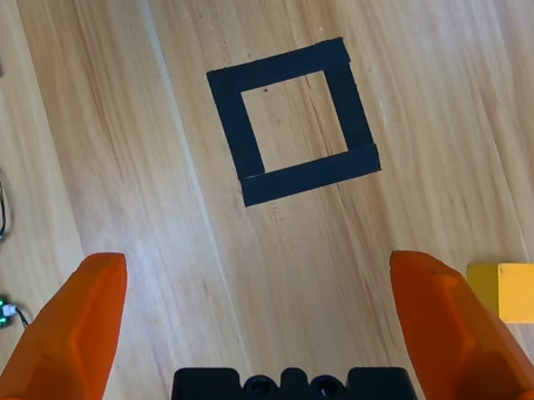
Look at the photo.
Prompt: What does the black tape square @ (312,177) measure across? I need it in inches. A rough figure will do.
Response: 4 inches

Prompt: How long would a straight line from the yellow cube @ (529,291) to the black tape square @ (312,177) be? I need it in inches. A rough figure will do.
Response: 6 inches

